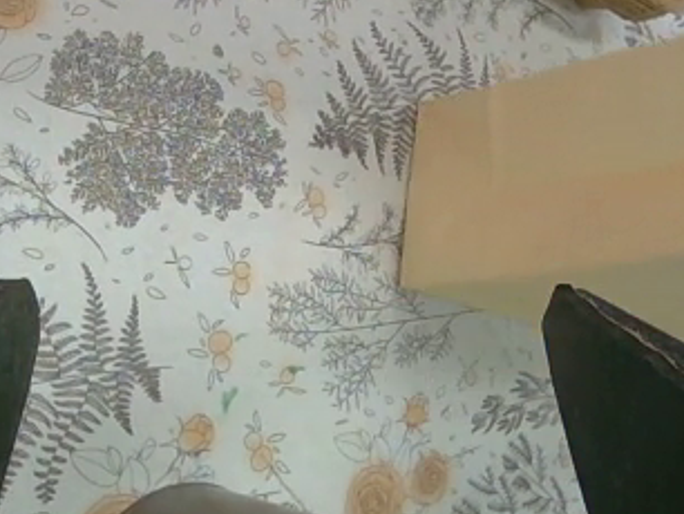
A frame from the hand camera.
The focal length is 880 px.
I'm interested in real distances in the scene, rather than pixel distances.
pixel [77, 338] / pixel [215, 452] distance:
8.8 centimetres
lens-to-pixel [77, 338] distance:
37.5 centimetres
pixel [627, 508] to pixel [582, 83] straight line:
33.6 centimetres
depth excess of pixel [369, 117] over pixel [627, 508]:
37.3 centimetres
pixel [582, 83] compared to pixel [419, 41], nearer:
pixel [582, 83]
distance from camera to pixel [477, 39]:
55.3 centimetres
